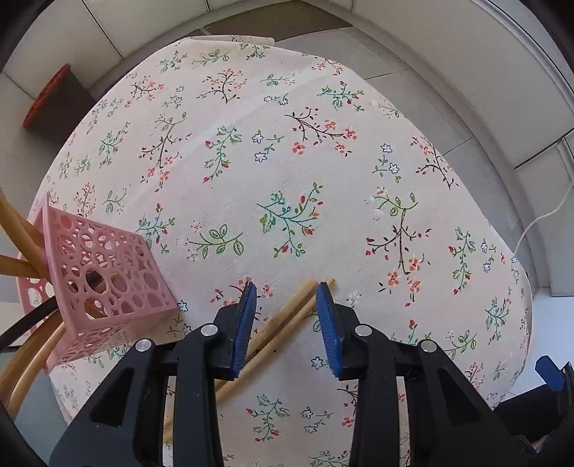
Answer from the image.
What's the depth of pixel column 394, row 349 in this frame? [inches] Number only.
2.8
Estimate how far from the lens pixel column 423, row 241 is. [inches] Number only.
5.6
Where along the depth axis is pixel column 456, row 118, counting from the camera? [inches] Number only.
17.7
In this picture, how far from the camera is pixel column 455, row 140? [inches] Number only.
17.2
